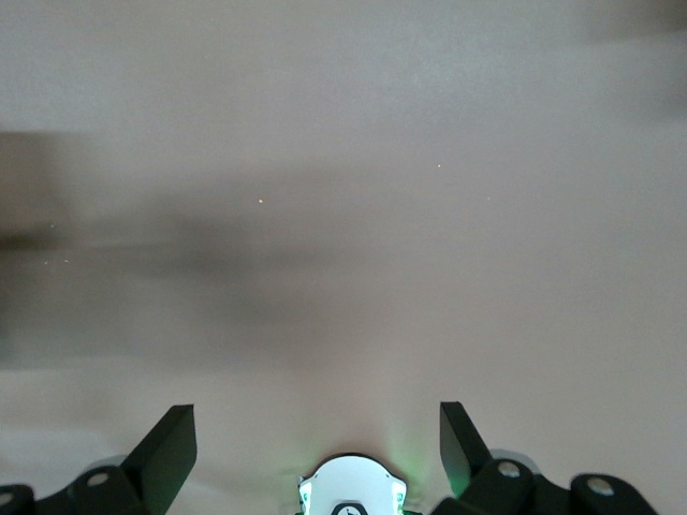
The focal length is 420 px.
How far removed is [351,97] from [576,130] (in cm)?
28.9

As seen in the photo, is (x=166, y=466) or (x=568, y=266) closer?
(x=166, y=466)

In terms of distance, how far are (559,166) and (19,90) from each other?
0.711 m

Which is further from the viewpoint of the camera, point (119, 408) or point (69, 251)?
point (119, 408)

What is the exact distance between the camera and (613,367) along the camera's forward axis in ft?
2.087

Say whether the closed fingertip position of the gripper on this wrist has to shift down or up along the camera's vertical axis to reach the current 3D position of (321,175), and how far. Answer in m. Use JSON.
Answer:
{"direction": "up", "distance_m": 0.172}

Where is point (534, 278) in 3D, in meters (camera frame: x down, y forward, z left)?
(0.028, 0.593, -0.269)

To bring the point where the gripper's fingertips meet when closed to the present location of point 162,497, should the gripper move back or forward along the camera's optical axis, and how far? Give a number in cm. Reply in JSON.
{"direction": "back", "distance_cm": 4.0}

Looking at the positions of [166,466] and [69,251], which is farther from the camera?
[69,251]

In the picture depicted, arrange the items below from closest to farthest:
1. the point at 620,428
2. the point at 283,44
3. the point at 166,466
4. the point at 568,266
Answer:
1. the point at 166,466
2. the point at 283,44
3. the point at 568,266
4. the point at 620,428

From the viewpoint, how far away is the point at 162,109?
53.7 centimetres

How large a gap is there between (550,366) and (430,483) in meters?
0.300

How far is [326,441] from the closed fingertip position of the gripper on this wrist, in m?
0.603

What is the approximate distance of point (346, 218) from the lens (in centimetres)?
57.6

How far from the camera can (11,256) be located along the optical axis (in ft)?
2.032

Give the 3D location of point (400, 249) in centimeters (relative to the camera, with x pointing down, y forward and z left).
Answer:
(-1.4, 58.8, -7.7)

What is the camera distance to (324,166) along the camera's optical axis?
55.3 centimetres

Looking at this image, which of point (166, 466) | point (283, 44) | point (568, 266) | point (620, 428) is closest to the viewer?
point (166, 466)

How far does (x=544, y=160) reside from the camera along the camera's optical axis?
0.537 metres

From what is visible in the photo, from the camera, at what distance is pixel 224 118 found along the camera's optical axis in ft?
1.764

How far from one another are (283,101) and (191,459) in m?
0.467

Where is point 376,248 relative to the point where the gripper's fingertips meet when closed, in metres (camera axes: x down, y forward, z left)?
(-0.075, 0.425, -0.053)

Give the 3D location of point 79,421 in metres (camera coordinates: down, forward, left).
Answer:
(0.285, 0.722, 0.467)

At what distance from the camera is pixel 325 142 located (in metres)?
0.543

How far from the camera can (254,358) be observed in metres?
0.661

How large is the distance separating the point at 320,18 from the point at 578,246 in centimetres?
45.2

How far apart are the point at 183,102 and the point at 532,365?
0.630 metres
